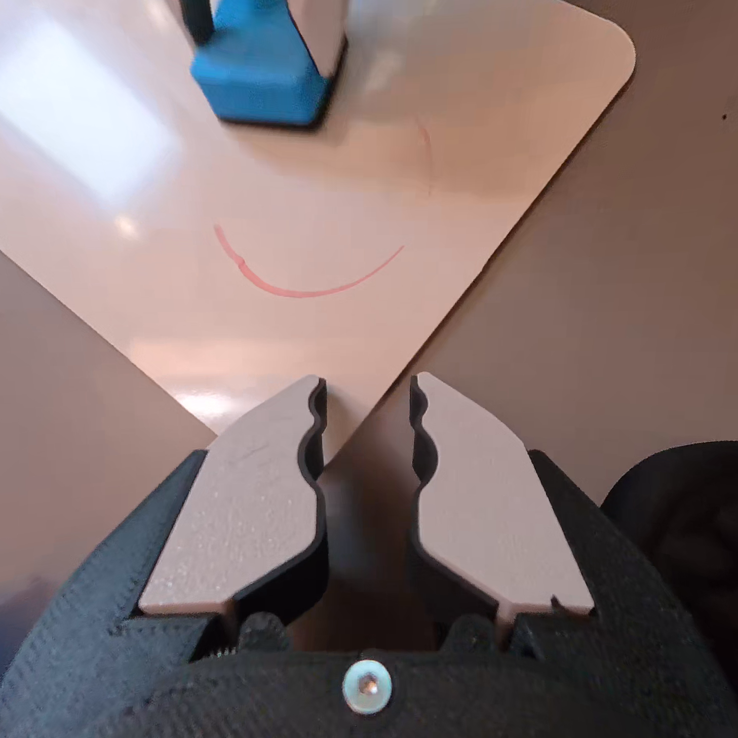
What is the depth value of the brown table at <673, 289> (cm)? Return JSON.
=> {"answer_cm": 15}
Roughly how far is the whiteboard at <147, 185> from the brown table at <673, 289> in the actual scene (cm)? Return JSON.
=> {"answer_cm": 21}
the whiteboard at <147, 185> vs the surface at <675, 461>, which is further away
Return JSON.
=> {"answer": "whiteboard at <147, 185>"}
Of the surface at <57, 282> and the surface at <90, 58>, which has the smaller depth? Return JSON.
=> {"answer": "surface at <57, 282>"}
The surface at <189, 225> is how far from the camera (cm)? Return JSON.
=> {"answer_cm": 18}
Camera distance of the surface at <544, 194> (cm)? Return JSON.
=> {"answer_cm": 17}
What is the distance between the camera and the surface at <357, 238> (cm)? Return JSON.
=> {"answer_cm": 17}
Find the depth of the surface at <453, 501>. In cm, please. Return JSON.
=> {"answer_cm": 8}
